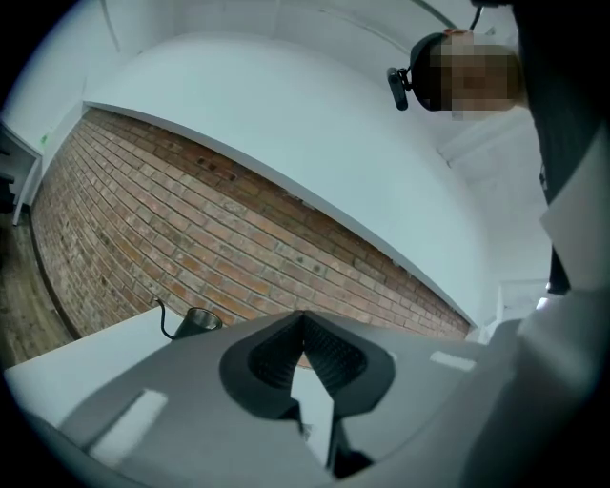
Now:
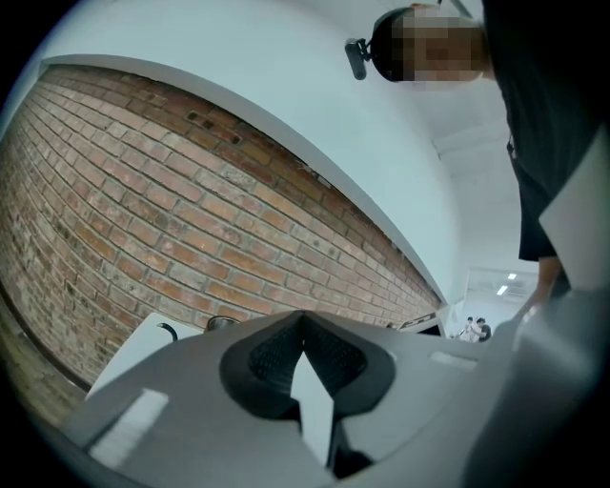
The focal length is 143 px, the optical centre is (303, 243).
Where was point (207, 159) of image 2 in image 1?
[211, 194]
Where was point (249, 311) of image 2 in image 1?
[236, 315]
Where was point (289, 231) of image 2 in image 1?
[273, 248]
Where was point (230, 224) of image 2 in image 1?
[225, 242]
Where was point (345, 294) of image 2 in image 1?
[334, 312]
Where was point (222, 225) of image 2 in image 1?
[219, 243]
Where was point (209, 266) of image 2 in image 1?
[207, 274]
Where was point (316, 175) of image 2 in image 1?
[300, 200]
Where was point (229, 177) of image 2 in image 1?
[226, 207]
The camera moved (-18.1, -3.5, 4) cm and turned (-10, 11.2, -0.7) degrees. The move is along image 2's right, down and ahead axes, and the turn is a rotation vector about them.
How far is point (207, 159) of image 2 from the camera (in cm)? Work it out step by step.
Match in image 1: (211, 194)
Lens distortion: too large to triangulate
Depth ≈ 36.0 cm
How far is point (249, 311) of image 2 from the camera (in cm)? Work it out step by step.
Match in image 1: (236, 315)
Lens distortion: too large to triangulate
Depth ≈ 43.7 cm
